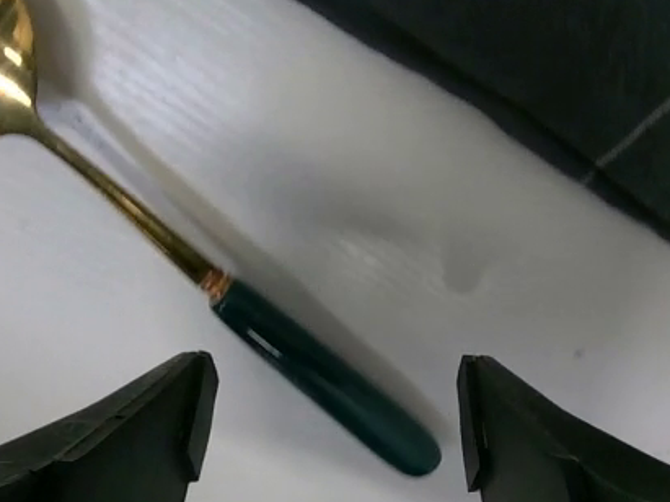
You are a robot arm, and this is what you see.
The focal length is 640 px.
Could you figure out which of the spot at pixel (400, 256) and the spot at pixel (429, 491) is farther away?
The spot at pixel (429, 491) is more distant.
What is the distance between the camera and the spot at pixel (569, 215), in m? Round it.
0.15 metres, roughly.
What's the spatial distance between the spot at pixel (429, 491) and the spot at pixel (103, 315), in m? Round it.
Close to 0.11 metres.
ok so the spot at pixel (49, 501) and the spot at pixel (59, 321), which one is further away from the camera in this shot
The spot at pixel (59, 321) is further.
please estimate depth for the spot at pixel (608, 23)
[m] Round it.
Roughly 0.12 metres.
How much distance separates the camera from the spot at pixel (103, 315), in m? Round it.
About 0.18 metres.
